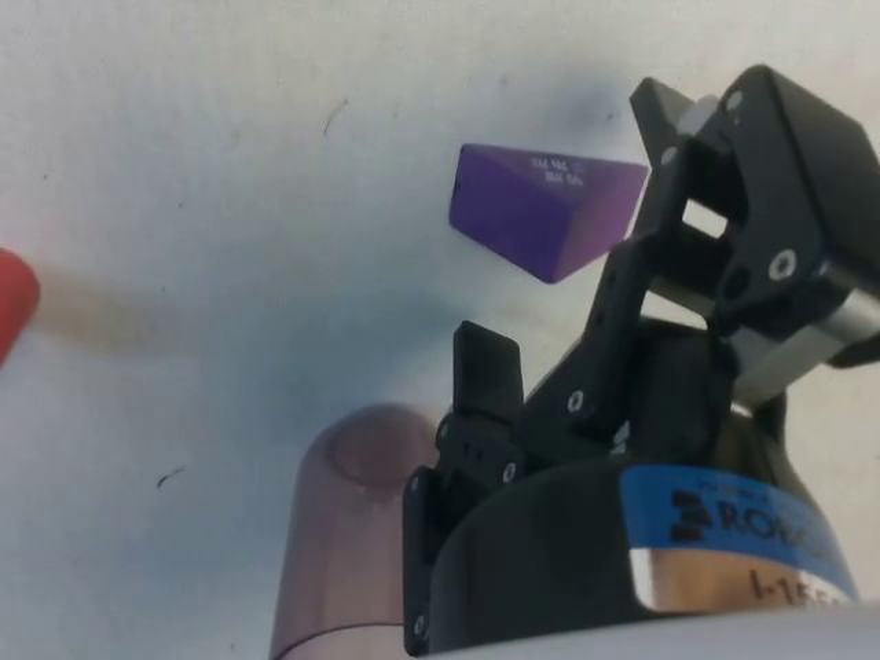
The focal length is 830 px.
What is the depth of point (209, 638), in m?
0.41
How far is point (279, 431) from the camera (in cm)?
32.3
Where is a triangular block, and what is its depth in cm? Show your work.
Position in the image: (543, 209)
Opposite edges: (535, 276), (553, 155)
Span in the image = sqrt((553 - 535)**2 + (276 - 155)**2) = 122 px
Actual span ~ 3.6 cm
Distance from the camera = focal length * actual span / span in the image = 830 * 3.6 / 122 = 24.5 cm
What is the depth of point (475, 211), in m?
0.26
